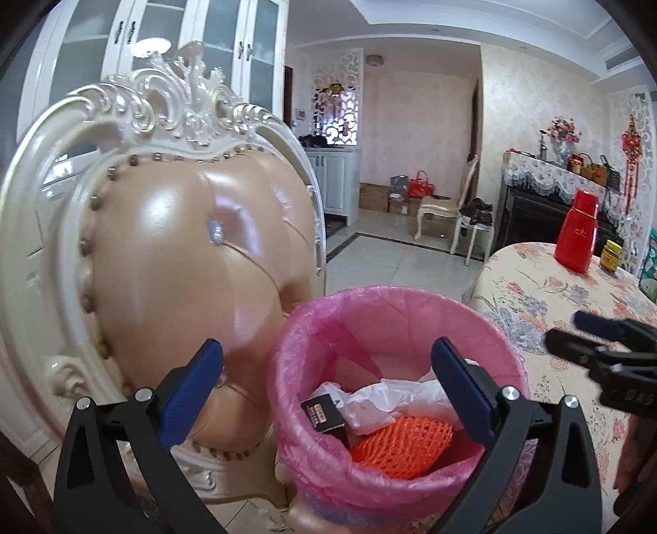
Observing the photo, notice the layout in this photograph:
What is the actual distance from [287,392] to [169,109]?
0.948ft

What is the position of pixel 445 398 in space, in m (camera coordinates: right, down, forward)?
(0.114, 0.124, 0.204)

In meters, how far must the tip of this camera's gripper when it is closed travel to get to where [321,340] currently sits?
0.149

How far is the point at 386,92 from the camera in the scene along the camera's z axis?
3338mm

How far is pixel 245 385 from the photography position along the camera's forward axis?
0.230 metres

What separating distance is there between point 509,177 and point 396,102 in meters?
2.474

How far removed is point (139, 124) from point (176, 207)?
94 mm

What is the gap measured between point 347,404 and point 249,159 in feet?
0.994

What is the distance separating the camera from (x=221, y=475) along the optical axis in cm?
17.1

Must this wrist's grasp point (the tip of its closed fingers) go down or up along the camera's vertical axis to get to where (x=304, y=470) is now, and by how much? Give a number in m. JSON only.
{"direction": "down", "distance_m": 0.109}

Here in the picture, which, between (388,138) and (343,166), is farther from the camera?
(388,138)

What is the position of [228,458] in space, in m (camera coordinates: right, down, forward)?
(-0.104, 0.199, 0.197)

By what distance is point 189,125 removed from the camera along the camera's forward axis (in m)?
0.215

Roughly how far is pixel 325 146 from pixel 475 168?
1896 millimetres

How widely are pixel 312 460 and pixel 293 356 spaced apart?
3.76 inches

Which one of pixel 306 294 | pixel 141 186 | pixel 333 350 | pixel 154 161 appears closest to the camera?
pixel 141 186

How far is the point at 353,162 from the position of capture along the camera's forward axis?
296.0 cm

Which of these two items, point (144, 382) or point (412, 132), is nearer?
point (144, 382)

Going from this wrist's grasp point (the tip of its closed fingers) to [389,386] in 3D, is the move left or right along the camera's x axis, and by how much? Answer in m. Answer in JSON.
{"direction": "right", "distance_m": 0.063}

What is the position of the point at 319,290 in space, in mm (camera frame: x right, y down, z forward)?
(-15, 36, 448)

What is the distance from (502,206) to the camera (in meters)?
2.042

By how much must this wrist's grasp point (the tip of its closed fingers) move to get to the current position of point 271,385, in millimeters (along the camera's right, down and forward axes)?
(-44, 55, 49)

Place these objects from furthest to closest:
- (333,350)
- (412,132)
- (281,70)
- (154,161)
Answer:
(412,132), (281,70), (333,350), (154,161)

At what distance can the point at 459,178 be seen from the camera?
11.168 feet

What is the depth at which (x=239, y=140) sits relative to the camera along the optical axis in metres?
0.313

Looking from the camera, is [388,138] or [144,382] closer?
[144,382]

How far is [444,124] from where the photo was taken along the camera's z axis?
3164mm
